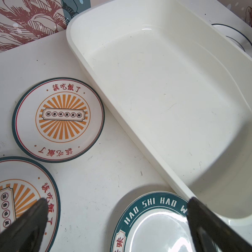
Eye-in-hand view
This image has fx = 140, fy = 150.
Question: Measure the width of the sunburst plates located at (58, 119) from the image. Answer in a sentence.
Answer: It's about 18.0 cm across.

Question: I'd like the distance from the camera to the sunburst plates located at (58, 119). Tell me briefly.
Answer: 30.1 cm.

